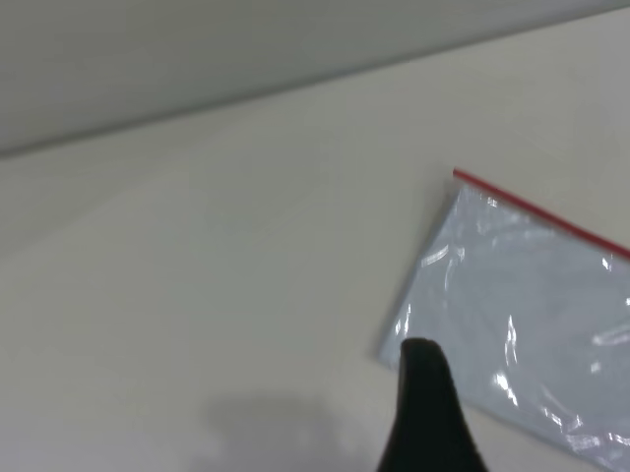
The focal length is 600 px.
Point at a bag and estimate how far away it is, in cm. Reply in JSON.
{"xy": [523, 295], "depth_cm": 65.7}
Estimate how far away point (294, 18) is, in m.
0.61
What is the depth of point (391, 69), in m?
0.73
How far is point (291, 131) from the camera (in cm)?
70.7
